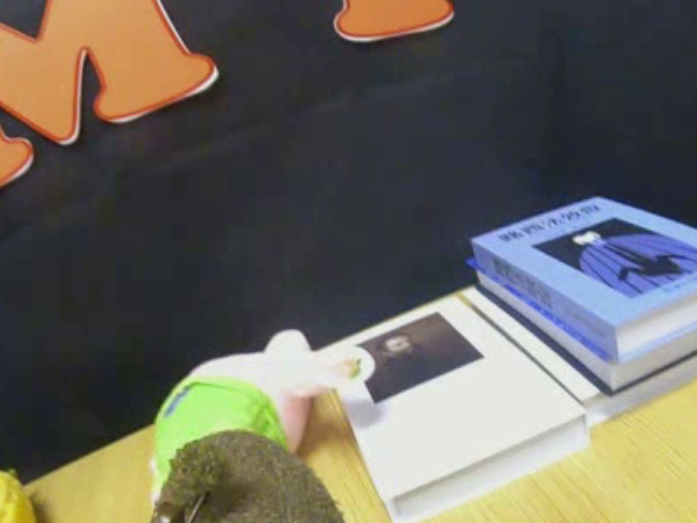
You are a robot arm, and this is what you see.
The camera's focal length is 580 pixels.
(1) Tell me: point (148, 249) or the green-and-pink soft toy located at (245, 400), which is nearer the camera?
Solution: green-and-pink soft toy located at (245, 400)
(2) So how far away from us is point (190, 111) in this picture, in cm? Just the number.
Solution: 67.5
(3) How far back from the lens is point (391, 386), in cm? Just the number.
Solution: 48.3
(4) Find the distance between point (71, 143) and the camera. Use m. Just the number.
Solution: 0.652
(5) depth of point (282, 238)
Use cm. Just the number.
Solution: 73.7
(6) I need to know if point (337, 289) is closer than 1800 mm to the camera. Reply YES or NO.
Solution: YES
